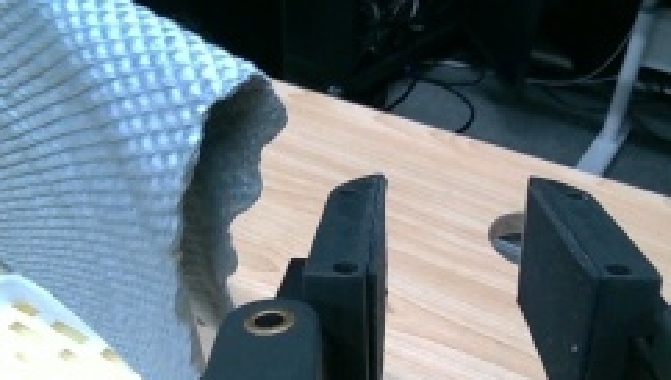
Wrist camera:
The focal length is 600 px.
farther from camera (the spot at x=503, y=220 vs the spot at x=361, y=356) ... the spot at x=503, y=220
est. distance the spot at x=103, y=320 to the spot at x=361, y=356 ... 10.8 cm
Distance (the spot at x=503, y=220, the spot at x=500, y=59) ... 134.8 cm
